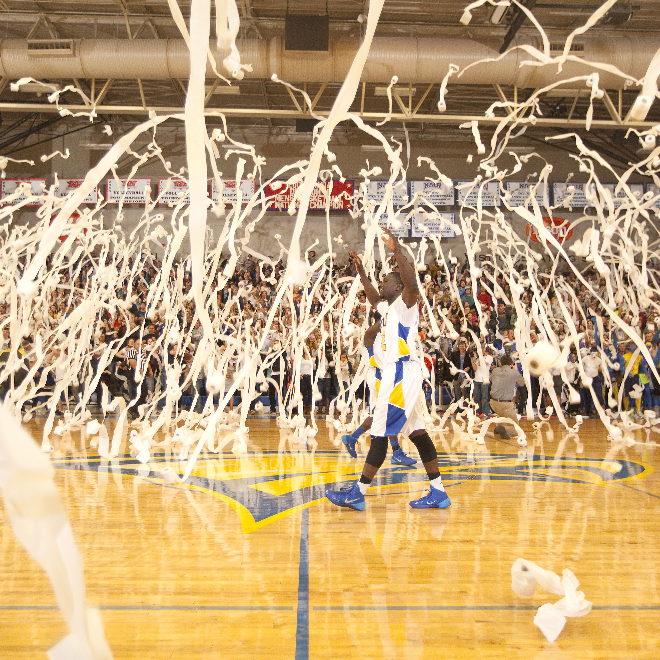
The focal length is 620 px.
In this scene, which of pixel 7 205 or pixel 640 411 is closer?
pixel 640 411

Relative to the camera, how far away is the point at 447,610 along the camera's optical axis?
7.38 ft

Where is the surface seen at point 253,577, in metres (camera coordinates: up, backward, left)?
(-1.04, -2.61, 0.32)

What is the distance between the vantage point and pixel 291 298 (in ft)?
20.1

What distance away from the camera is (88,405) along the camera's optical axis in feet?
35.9

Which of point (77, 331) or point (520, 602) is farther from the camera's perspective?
point (77, 331)

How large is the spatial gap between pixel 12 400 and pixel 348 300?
10.2 ft

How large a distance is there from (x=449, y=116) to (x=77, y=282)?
8.03 metres

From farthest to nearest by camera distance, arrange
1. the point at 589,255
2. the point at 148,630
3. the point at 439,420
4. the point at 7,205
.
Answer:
1. the point at 7,205
2. the point at 439,420
3. the point at 589,255
4. the point at 148,630

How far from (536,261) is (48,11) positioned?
11.6 m

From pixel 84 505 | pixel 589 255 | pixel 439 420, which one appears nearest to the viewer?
pixel 589 255

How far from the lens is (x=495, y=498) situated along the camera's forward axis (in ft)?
13.5

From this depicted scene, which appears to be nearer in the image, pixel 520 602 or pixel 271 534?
pixel 520 602

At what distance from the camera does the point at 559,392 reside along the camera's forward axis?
10477 millimetres

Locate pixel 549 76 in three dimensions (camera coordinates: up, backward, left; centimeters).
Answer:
(428, -1045, -370)

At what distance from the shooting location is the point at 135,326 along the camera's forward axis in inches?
351

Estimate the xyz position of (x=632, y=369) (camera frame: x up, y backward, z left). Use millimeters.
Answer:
(-587, -9320, -4551)

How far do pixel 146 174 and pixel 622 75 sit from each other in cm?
1550

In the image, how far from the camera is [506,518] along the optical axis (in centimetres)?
358

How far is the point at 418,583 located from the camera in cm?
252

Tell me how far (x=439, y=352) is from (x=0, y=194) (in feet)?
39.5

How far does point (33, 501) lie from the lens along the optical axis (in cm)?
110

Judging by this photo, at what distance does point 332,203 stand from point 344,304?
10214mm
